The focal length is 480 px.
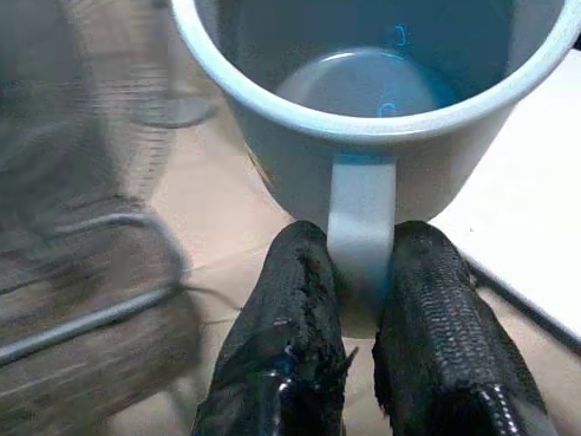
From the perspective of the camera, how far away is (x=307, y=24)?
14.7 centimetres

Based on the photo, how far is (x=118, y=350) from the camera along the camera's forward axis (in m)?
0.61

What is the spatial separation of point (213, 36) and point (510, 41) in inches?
2.80

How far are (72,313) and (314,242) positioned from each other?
629mm

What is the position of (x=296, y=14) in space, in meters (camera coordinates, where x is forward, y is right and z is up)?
(0.143, 0.002, 0.061)

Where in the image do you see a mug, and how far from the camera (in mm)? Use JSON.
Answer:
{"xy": [379, 60], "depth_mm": 157}

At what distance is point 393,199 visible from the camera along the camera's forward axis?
8.2 cm

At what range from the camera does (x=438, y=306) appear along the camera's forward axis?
0.214ft

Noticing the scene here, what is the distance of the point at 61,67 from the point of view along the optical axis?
0.48 m

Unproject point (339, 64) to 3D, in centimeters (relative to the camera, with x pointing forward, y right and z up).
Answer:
(15.9, 1.7, 5.2)

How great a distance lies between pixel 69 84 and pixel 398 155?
0.49m

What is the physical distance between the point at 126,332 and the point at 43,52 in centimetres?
34.2

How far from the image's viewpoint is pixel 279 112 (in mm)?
79

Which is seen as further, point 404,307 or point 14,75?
point 14,75

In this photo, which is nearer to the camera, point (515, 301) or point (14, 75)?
point (515, 301)

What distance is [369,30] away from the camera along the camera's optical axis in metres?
0.15

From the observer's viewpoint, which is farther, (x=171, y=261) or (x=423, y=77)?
(x=171, y=261)

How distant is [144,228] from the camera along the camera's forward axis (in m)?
0.75
